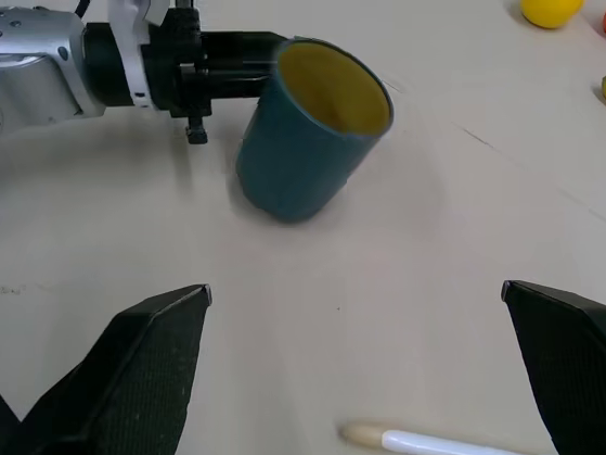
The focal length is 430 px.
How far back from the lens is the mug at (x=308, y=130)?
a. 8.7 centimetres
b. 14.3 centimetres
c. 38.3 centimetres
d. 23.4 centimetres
d
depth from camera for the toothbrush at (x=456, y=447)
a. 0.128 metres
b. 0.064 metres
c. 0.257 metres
c
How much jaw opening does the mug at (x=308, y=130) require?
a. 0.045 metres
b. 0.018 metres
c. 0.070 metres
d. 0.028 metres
c
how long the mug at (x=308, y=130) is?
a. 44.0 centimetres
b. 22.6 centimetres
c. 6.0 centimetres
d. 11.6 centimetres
d
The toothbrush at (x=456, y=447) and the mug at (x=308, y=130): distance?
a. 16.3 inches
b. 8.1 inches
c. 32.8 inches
b
